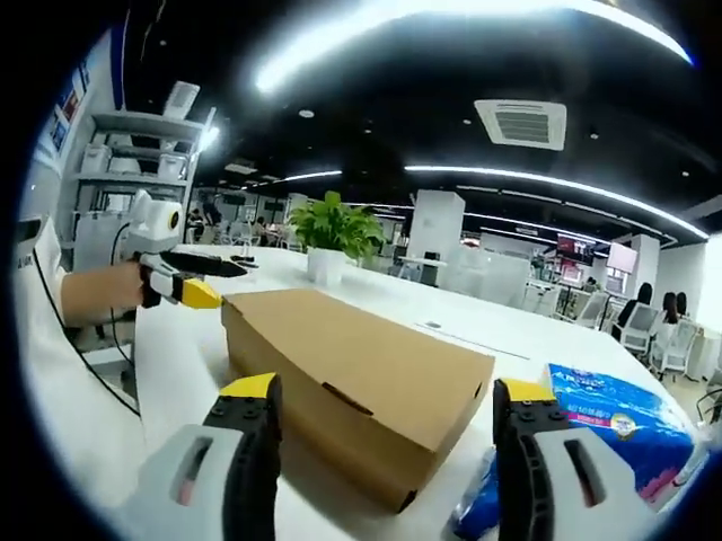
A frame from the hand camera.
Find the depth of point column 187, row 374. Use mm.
200 mm
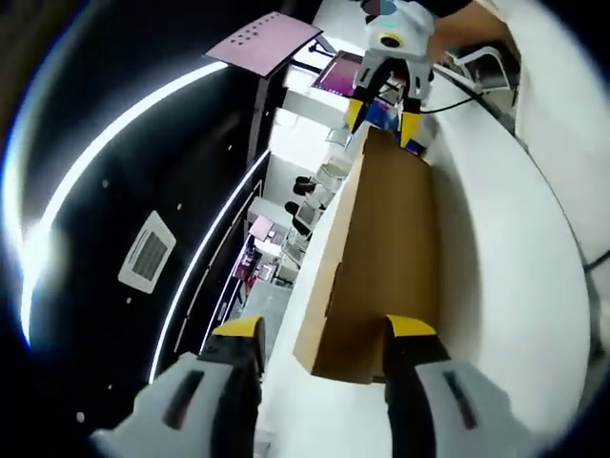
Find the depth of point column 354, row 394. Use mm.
202 mm
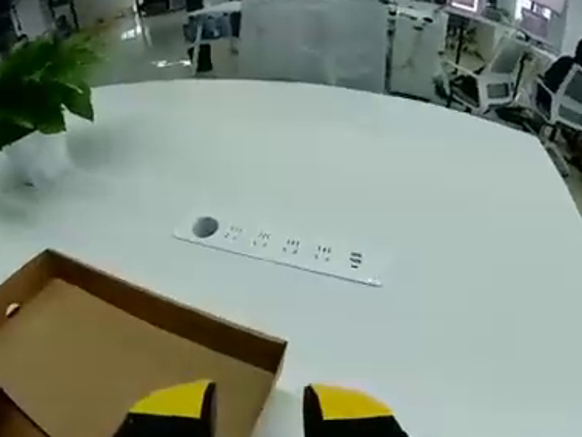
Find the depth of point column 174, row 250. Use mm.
424 mm
